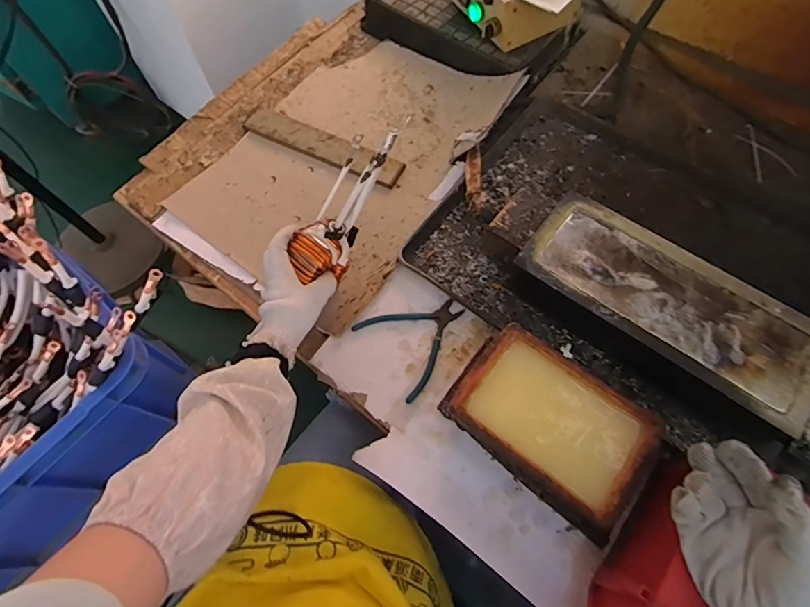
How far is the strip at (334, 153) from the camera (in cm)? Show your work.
Opposite edges: (248, 117), (399, 177)
Actual size parallel to the image plane: about 27.9 cm
Apparent size = sqrt((399 - 248)^2 + (177 - 117)^2) = 162 px
Focal length: about 450 px
Depth = focal length * actual size / apparent size = 450 * 27.9 / 162 = 77.5 cm
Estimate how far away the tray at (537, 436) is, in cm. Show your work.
Opposite edges: (468, 364), (638, 492)
Actual size parallel to the image plane: about 24.6 cm
Apparent size = sqrt((638 - 468)^2 + (492 - 364)^2) = 213 px
Depth = focal length * actual size / apparent size = 450 * 24.6 / 213 = 52.0 cm
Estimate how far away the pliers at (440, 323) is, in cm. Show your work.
Opposite edges: (450, 297), (406, 403)
Actual size parallel to the image plane: about 15.4 cm
Apparent size = sqrt((450 - 406)^2 + (403 - 297)^2) = 115 px
Depth = focal length * actual size / apparent size = 450 * 15.4 / 115 = 60.3 cm
